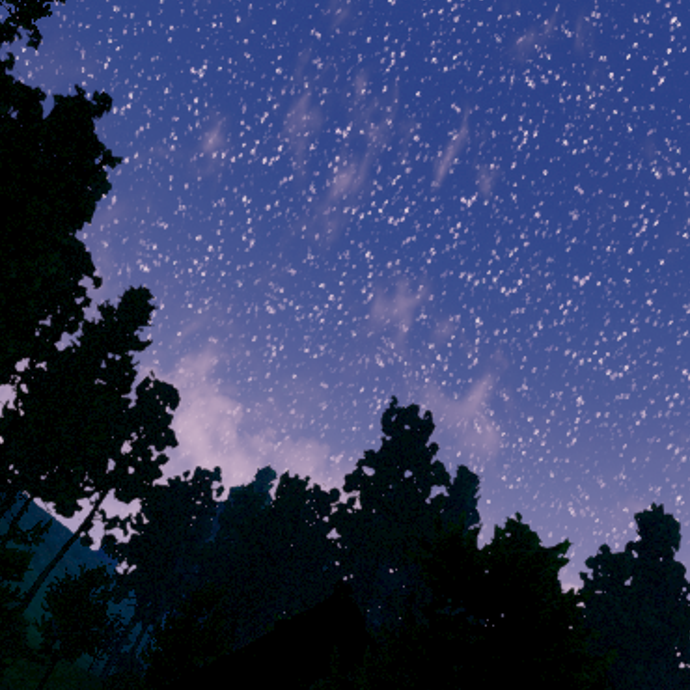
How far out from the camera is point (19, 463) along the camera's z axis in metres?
48.3

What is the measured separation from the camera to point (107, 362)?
5964 centimetres

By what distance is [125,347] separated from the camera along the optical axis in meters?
59.5

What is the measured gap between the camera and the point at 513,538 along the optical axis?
2398 millimetres

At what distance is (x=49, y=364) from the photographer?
46.6m

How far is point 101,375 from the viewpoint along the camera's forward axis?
56262mm

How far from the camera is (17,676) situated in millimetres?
39766

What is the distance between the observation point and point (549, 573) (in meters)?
2.25
